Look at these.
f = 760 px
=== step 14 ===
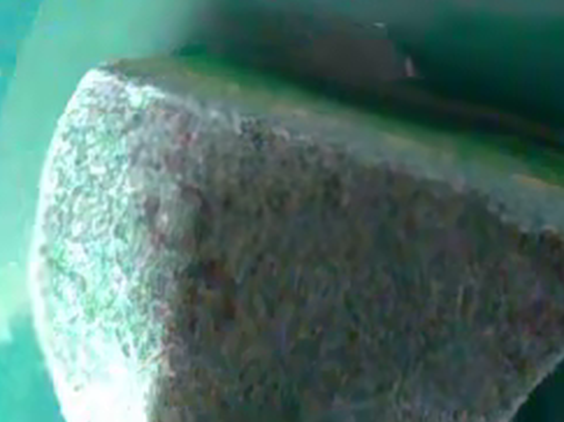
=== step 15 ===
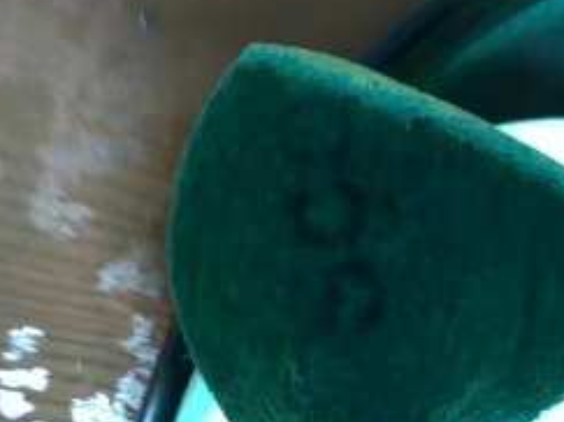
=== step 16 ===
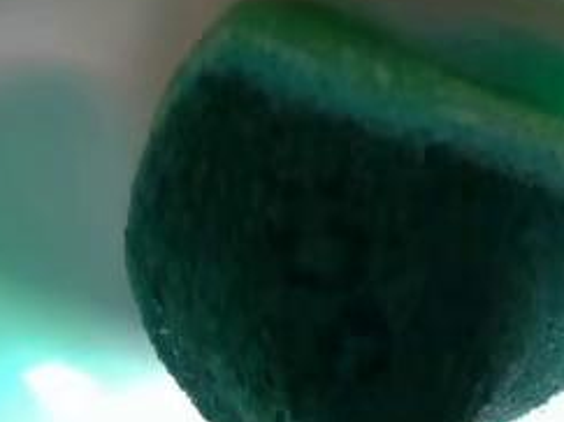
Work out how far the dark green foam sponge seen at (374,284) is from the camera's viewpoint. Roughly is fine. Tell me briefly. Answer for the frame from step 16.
Approximately 8cm.
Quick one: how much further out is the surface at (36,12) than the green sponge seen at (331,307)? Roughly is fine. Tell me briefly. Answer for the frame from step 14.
Around 3cm, I think.
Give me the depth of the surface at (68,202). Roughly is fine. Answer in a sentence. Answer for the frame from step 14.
I'd say 9cm.
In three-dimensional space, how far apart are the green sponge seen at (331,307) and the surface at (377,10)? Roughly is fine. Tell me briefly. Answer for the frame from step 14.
Close to 4cm.
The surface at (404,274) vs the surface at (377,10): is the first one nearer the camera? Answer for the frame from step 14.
yes
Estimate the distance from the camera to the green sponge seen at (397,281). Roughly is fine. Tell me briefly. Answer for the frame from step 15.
Roughly 8cm from the viewpoint.
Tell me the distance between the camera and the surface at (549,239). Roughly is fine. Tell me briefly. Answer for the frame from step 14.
8cm or so.
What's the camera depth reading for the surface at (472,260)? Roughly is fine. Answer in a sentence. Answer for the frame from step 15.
The camera is 8cm from the surface at (472,260).
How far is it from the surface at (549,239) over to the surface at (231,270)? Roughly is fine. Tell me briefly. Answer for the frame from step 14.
Roughly 3cm.
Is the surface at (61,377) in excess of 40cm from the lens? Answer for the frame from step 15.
no
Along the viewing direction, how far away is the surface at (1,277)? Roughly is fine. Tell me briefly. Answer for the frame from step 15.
About 18cm.
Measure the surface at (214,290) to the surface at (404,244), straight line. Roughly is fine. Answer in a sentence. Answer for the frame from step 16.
It's about 2cm.
